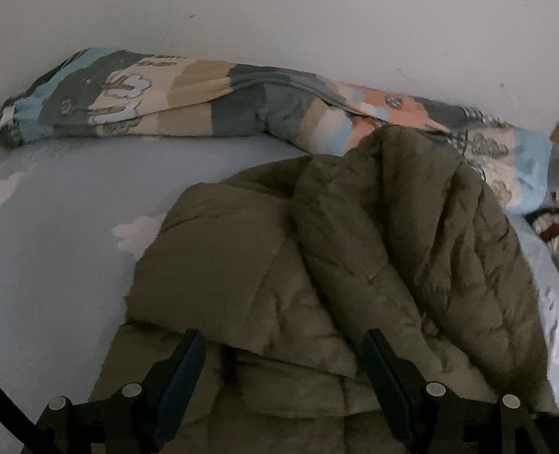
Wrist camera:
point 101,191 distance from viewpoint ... 36.8 centimetres
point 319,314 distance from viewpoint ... 18.8 centimetres
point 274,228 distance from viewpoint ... 24.7 centimetres
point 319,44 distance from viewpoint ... 78.1 centimetres
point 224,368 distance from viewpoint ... 18.1 centimetres
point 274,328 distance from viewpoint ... 17.7 centimetres
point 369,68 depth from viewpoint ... 81.0 centimetres
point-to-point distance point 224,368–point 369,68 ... 96.9 centimetres
